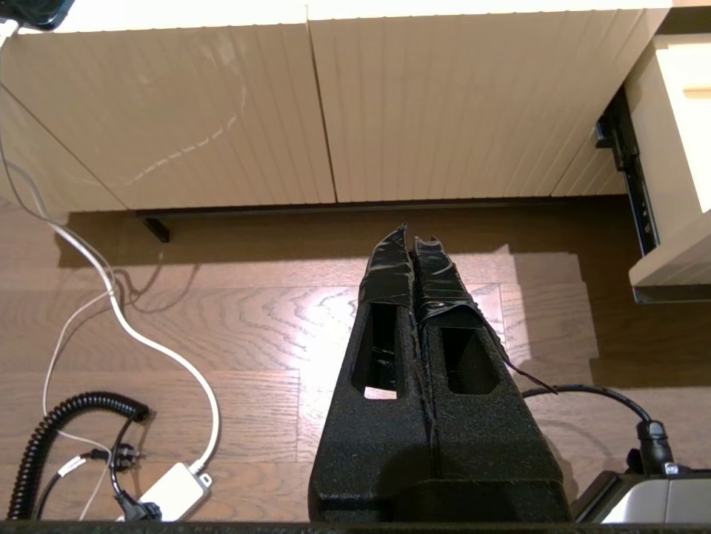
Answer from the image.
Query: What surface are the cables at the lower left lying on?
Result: A wooden floor
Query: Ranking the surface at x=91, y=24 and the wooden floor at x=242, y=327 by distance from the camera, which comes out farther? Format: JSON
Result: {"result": "wooden floor at x=242, y=327"}
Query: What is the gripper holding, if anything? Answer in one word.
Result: Nothing
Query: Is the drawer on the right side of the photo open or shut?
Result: The drawer on the right is open.
